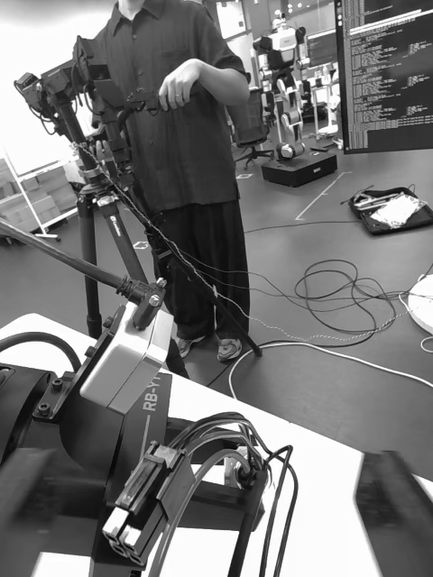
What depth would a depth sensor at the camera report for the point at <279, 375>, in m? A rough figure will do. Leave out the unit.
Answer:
1.6
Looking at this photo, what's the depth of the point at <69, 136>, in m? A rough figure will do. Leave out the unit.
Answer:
0.8
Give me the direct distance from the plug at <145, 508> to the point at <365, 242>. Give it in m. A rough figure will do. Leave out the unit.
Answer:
2.6
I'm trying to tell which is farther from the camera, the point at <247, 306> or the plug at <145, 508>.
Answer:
point at <247, 306>
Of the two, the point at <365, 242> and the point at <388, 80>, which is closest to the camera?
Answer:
point at <388, 80>
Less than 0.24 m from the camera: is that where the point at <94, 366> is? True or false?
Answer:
true
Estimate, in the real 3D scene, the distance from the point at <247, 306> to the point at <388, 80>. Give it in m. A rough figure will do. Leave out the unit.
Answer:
1.0
